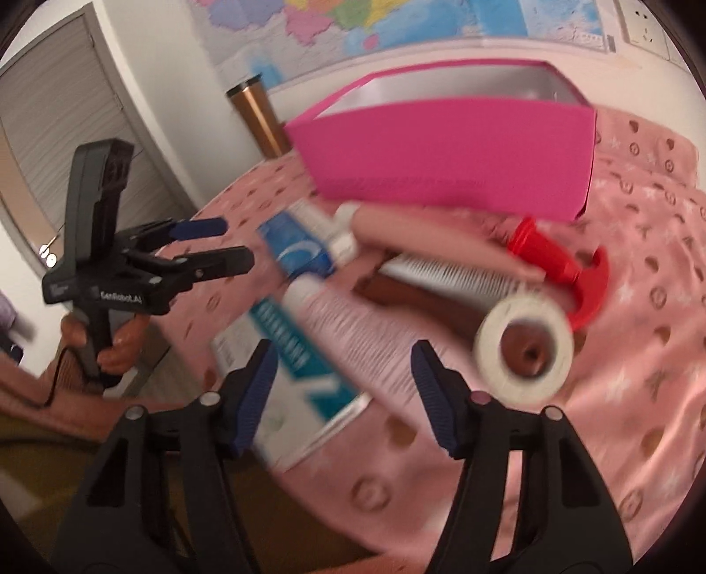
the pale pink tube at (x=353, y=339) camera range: 149 millimetres
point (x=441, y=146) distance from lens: 191 millimetres
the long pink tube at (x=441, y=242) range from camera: 165 millimetres
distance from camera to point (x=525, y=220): 151 millimetres
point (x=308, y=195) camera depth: 354 millimetres
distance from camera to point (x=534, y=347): 115 millimetres
